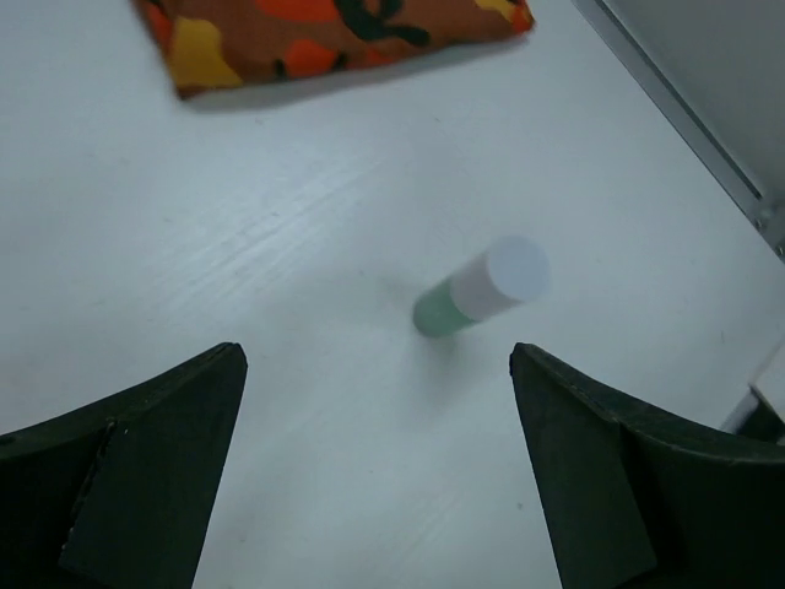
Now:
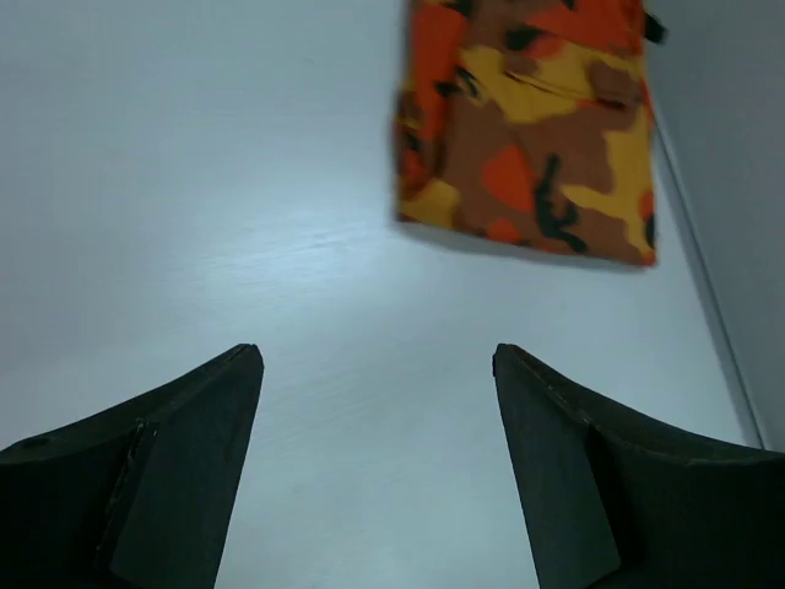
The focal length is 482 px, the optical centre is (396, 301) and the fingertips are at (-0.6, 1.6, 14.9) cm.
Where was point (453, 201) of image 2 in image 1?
[214, 41]
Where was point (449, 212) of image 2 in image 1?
[222, 59]
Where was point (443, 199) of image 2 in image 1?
[202, 44]
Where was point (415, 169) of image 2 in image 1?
[161, 22]
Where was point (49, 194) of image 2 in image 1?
out of view
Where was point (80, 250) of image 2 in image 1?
out of view
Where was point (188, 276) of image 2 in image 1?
out of view
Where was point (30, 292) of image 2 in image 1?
out of view
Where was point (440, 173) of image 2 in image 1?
[180, 7]
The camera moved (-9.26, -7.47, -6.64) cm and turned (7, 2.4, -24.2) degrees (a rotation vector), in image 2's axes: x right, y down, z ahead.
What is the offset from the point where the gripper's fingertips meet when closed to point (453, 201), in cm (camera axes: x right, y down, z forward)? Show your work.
In image 1: (214, 41)
Lens distortion: small
With the camera's turn undone = (214, 41) rotated by (-7, -2.4, 24.2) degrees = (309, 57)
Shift in x = 309 − 453 = -144 px
Pixels from centre = 309 − 396 = -87 px
Depth = (focal length × move right − pixels from centre × move ahead) / shift = (482 × (-9.26) − (-87) × (-6.64)) / (-144) = (-4463.32 − 577.68) / (-144) = -5041 / (-144) = 35.0 cm
Right of the camera = (x − centre x) × depth / focal length = (453 − 396) × 35.0 / 482 = 4.1 cm
Down from the camera = (y − centre y) × depth / focal length = (201 − 301) × 35.0 / 482 = -7.3 cm
Offset = (right, down, depth) − fingertips = (4.1, -7.3, 35.0) − (-0.6, 1.6, 14.9) = (4.7, -8.9, 20.1) cm
Between the fingers? no
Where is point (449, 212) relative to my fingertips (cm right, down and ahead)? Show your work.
In image 1: (222, 59)
Lens distortion: small
With the camera's turn undone = (222, 59) rotated by (-7, -2.4, 24.2) degrees = (308, 75)
Shift in x = 308 − 449 = -141 px
Pixels from centre = 308 − 396 = -88 px
Depth = (focal length × move right − pixels from centre × move ahead) / shift = (482 × (-9.26) − (-88) × (-6.64)) / (-141) = (-4463.32 − 584.32) / (-141) = -5047.64 / (-141) = 35.8 cm
Right of the camera = (x − centre x) × depth / focal length = (449 − 396) × 35.8 / 482 = 3.9 cm
Down from the camera = (y − centre y) × depth / focal length = (212 − 301) × 35.8 / 482 = -6.6 cm
Offset = (right, down, depth) − fingertips = (3.9, -6.6, 35.8) − (-0.6, 1.6, 14.9) = (4.5, -8.2, 20.9) cm
Between the fingers? no
